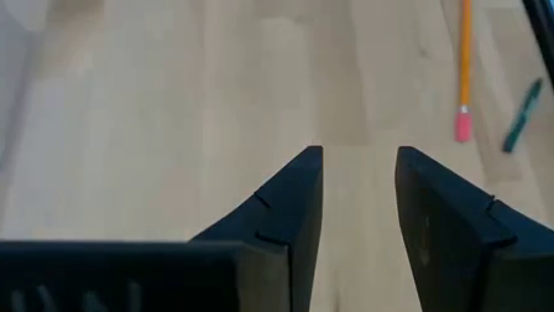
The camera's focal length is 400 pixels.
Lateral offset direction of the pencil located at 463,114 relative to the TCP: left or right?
Confirmed: right.
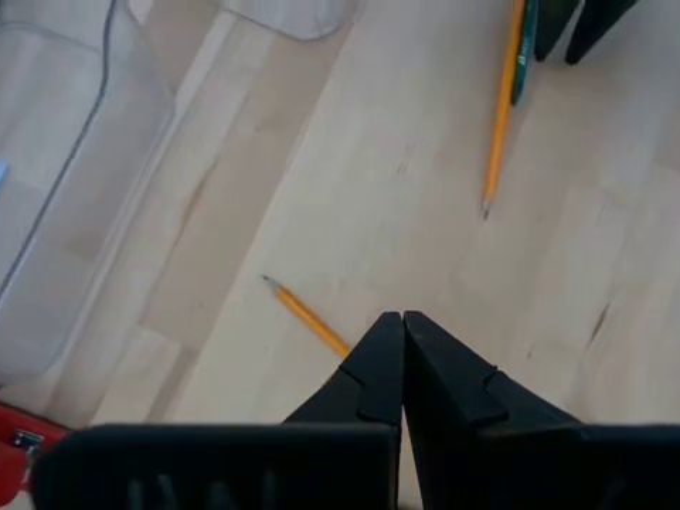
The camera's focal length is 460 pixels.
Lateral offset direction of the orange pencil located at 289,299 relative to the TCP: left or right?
Confirmed: left.
